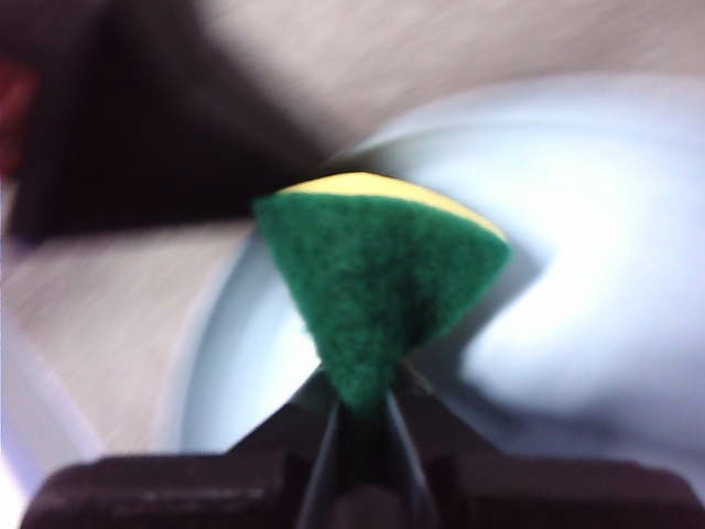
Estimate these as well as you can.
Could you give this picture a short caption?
Gripper pinching a sponge over a pale dish
Which is farther from the spot the photo was taken from, the spot at (x=53, y=462) or the spot at (x=387, y=401)?
The spot at (x=53, y=462).
Estimate the camera's range to the spot at (x=465, y=268). In centimeters, please.
14.4 centimeters.
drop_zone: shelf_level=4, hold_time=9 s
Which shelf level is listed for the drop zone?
The drop zone's shelf level is 4.
Between the point at (x=381, y=288) and the spot at (x=453, y=338), which is nearer the lens?
The point at (x=381, y=288).
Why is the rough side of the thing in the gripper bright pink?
It isn't pink; the rough side is dark green.
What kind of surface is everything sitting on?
A blurry beige surface
